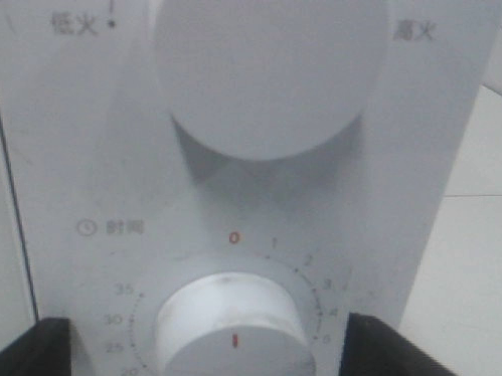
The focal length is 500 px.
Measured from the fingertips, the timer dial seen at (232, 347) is 13 mm away.
